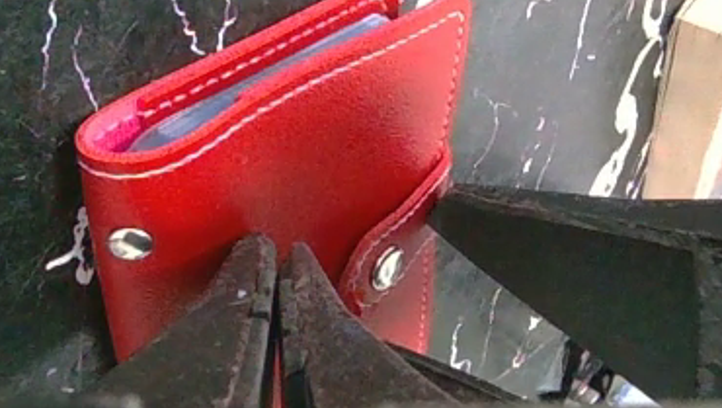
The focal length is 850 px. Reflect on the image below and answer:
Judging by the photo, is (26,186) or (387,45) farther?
(387,45)

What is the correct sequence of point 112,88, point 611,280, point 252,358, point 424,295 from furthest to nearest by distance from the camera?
point 424,295, point 611,280, point 112,88, point 252,358

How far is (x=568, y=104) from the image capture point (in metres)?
0.25

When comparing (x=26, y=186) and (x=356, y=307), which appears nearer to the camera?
(x=26, y=186)

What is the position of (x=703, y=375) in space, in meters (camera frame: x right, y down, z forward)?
(0.065, 0.033, 0.170)

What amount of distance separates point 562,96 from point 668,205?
93mm

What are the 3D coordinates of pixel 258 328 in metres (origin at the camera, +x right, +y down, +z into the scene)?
(-0.013, 0.016, 0.107)

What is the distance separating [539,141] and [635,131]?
0.261ft

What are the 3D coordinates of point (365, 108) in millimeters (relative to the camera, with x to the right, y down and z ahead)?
(1, -17, 148)

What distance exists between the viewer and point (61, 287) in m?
0.13

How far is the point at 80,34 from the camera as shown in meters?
0.11

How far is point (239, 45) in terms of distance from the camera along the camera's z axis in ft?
0.44

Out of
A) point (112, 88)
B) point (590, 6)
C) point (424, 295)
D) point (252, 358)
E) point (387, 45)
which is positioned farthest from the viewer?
point (590, 6)

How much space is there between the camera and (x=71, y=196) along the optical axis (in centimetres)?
12.3

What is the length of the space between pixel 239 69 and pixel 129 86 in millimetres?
19

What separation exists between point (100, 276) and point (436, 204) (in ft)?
0.26

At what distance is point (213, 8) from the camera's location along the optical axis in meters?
0.13

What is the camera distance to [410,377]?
88 millimetres

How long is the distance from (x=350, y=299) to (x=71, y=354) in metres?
0.06

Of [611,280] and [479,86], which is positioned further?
[479,86]

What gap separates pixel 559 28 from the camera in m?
0.22

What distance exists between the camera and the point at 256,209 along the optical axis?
5.39 inches

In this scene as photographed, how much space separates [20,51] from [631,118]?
0.782 ft
